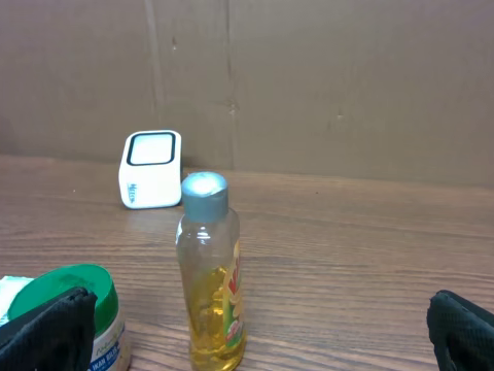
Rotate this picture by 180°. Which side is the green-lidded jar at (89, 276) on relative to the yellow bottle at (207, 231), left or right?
right
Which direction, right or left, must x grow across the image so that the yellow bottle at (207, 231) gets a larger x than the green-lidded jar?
right
